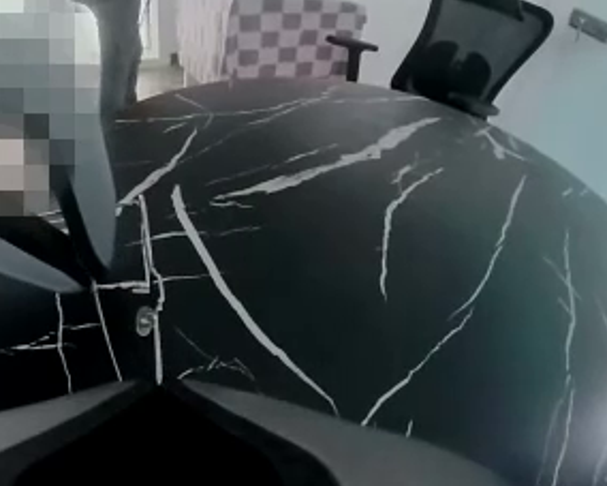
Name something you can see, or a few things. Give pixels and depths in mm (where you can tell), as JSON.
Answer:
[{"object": "black mesh office chair", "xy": [456, 26]}, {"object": "checkered cloth", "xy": [287, 31], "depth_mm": 1197}]

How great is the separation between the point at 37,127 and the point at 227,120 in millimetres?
265

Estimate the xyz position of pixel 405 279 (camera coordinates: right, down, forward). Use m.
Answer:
(0.068, 0.024, 0.230)

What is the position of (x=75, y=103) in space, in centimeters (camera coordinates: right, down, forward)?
(-7.6, -5.0, 8.7)

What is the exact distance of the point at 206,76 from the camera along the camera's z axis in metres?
1.335

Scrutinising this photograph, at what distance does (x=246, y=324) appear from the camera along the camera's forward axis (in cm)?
17.2

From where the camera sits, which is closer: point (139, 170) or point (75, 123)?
point (75, 123)

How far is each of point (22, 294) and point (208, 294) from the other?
11.0 cm

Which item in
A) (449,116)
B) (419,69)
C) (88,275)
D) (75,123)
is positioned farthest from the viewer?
(419,69)

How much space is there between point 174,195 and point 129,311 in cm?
10.4

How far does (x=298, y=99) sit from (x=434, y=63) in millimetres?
1210

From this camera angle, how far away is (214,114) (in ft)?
1.099

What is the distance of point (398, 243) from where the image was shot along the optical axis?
0.254 meters

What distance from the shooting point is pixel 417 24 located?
165.5 centimetres

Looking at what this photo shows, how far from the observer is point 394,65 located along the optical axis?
186.1 centimetres

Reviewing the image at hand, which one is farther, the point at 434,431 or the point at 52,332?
the point at 434,431

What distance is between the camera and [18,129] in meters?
0.076

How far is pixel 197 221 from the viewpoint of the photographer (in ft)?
0.698
